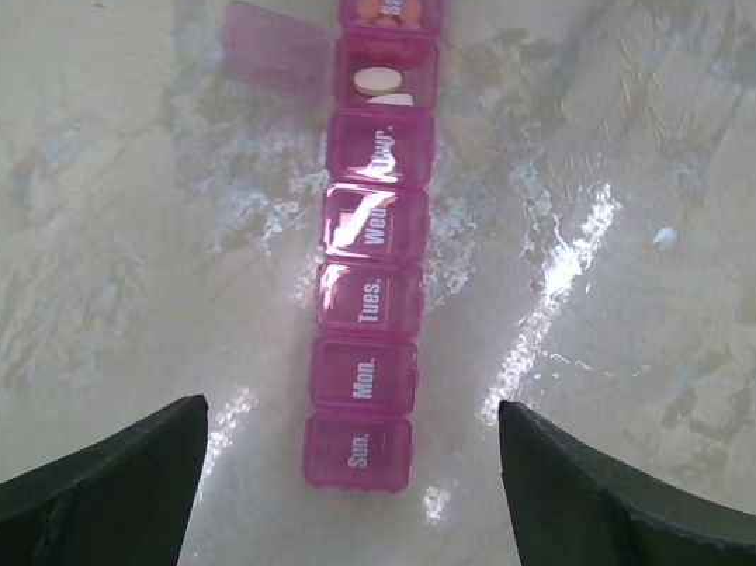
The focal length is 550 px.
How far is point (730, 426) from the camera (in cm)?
22.9
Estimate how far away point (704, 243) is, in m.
0.230
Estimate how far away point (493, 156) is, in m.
0.227
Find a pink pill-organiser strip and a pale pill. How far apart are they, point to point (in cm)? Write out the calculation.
Pink pill-organiser strip: at (380, 148), depth ≈ 20.2 cm
Pale pill: at (374, 80), depth ≈ 21.8 cm
Gap in the image plane ≈ 3.2 cm
Depth gap = 21.8 - 20.2 = 1.6 cm
Distance = √(gap in the image plane² + depth gap²) = √(3.2² + 1.6²) = 3.6 cm
